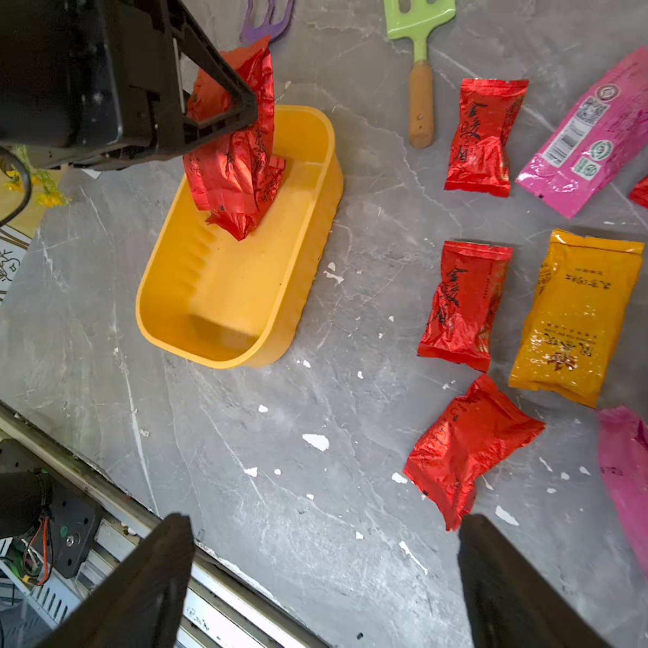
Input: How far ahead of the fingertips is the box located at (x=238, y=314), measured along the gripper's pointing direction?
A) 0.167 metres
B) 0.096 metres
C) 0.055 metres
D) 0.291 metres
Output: D) 0.291 metres
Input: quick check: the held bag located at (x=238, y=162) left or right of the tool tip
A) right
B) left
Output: B) left
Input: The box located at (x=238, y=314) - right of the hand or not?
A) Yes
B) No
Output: B) No
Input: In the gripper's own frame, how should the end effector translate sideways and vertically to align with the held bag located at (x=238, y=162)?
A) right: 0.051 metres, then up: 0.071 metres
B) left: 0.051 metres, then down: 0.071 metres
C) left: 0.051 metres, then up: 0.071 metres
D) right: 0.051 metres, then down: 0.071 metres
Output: C) left: 0.051 metres, then up: 0.071 metres
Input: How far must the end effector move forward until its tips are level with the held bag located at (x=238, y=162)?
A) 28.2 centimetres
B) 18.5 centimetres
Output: B) 18.5 centimetres
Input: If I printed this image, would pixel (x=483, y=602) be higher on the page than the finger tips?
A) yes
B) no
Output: B) no
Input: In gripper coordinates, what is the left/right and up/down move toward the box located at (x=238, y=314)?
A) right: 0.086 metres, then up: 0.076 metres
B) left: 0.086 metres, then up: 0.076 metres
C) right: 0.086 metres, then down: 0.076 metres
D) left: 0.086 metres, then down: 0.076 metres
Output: D) left: 0.086 metres, then down: 0.076 metres
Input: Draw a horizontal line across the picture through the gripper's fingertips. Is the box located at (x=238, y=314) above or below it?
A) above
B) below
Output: A) above
